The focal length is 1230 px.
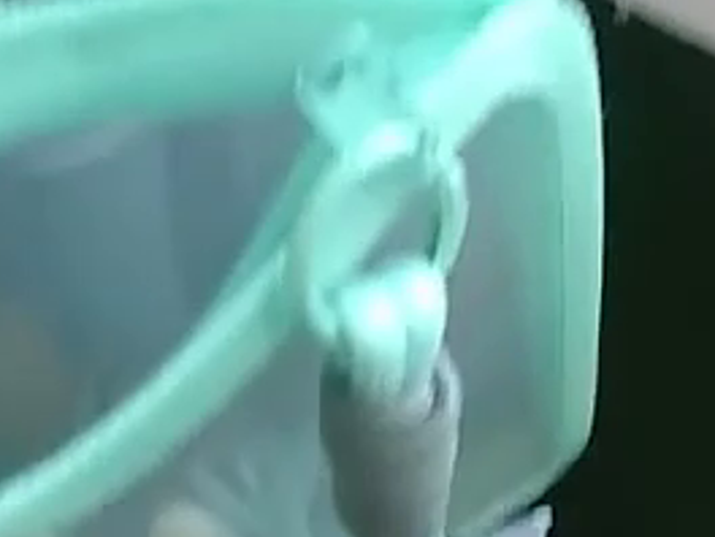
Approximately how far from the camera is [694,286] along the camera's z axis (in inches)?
16.30

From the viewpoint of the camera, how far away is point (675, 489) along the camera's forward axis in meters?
0.37

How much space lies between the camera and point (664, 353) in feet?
1.31

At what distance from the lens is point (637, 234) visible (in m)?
0.43

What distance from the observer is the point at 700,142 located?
17.67 inches
